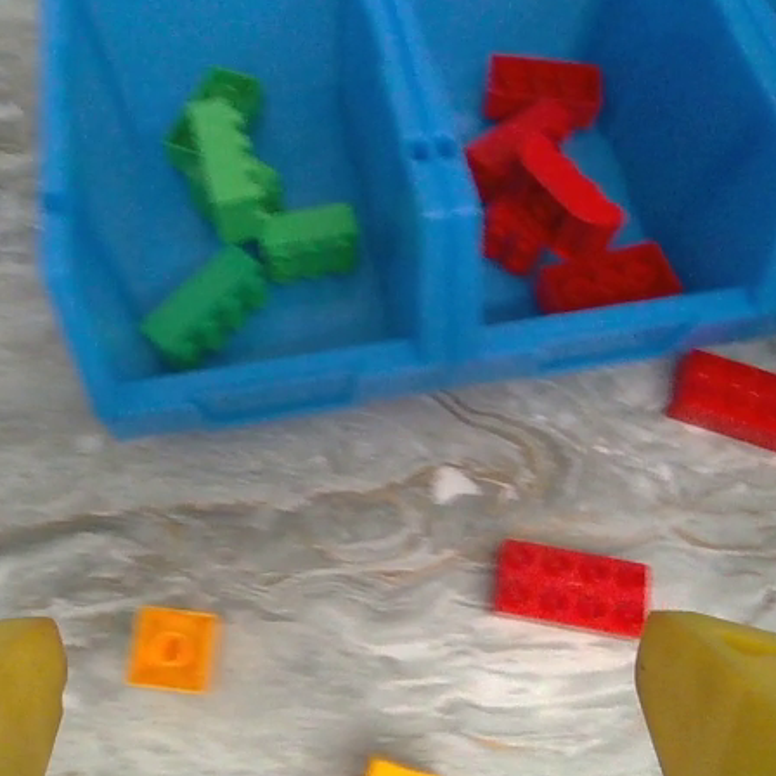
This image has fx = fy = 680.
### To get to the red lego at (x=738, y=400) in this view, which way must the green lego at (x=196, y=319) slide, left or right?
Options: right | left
right

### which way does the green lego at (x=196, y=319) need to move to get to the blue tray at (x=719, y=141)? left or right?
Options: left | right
right

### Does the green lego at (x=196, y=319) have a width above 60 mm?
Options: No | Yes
No

